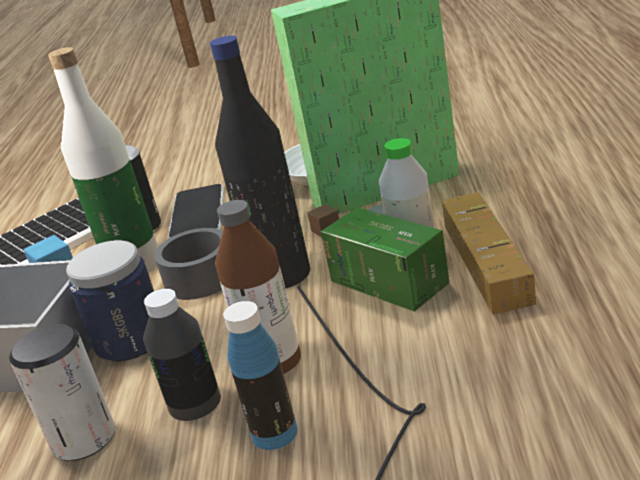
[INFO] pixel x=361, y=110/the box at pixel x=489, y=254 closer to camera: box at pixel x=489, y=254
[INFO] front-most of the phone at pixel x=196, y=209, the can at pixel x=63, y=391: can
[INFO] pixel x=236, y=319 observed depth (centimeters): 73
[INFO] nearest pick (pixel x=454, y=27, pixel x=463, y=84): pixel x=463, y=84
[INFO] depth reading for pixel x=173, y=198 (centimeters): 132
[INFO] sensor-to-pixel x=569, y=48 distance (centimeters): 157
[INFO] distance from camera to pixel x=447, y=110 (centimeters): 116
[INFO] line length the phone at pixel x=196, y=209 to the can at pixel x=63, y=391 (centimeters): 50
